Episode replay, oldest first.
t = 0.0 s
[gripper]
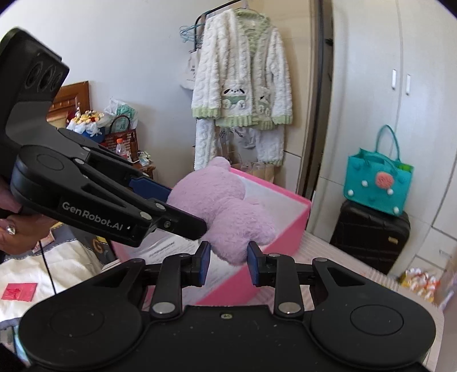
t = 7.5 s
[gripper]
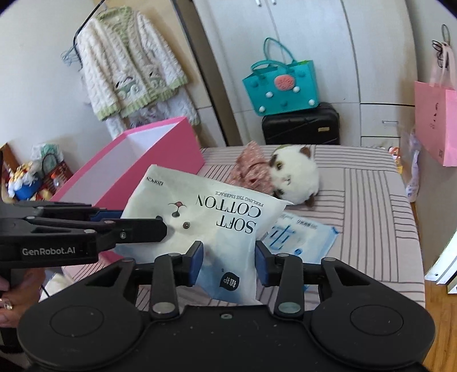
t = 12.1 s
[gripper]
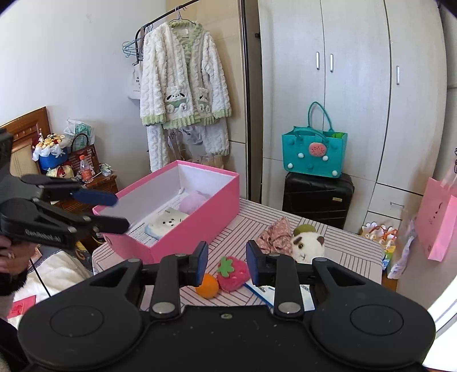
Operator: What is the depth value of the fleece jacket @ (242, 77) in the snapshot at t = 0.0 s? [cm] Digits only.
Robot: 91.2
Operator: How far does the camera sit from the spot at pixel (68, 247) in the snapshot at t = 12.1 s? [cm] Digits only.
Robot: 14.1
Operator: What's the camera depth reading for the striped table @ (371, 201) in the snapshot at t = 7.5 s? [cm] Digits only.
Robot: 24.7
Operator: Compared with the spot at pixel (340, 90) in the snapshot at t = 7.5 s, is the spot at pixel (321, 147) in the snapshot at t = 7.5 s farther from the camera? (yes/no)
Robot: No.
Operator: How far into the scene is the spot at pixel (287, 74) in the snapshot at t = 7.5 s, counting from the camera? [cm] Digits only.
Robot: 73.4
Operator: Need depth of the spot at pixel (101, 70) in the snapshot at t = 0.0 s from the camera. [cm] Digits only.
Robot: 100.1
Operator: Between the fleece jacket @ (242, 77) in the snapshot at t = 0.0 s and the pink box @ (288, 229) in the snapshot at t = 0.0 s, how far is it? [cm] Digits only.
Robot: 88.6
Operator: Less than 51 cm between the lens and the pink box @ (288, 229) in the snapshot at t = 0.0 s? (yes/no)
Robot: Yes.
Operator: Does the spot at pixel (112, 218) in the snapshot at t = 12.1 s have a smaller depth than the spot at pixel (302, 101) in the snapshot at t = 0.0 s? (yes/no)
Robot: Yes.
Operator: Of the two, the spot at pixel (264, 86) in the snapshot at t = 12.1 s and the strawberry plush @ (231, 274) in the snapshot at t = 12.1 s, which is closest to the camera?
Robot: strawberry plush @ (231, 274) in the snapshot at t = 12.1 s
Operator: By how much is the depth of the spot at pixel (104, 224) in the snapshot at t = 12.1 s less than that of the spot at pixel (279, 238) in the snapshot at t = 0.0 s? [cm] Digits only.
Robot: 9.2
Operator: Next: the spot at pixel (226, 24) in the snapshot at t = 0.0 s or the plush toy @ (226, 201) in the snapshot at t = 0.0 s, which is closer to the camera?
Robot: plush toy @ (226, 201) in the snapshot at t = 0.0 s
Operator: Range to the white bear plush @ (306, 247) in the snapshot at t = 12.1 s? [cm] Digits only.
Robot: 34.8
